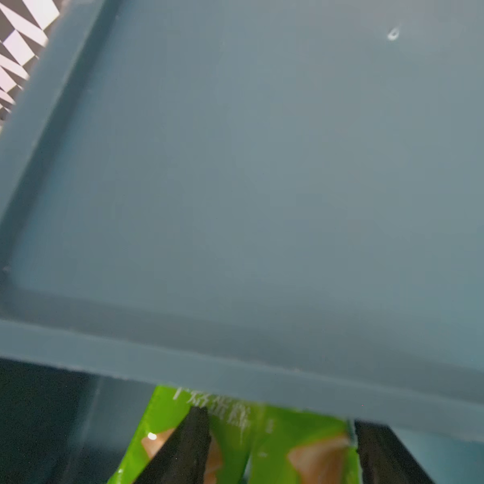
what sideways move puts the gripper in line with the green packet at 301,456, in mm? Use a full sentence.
The TCP must translate sideways to align with the green packet at 301,456, by 13 mm right.
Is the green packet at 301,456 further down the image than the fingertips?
Yes.
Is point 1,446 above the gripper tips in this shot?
No.
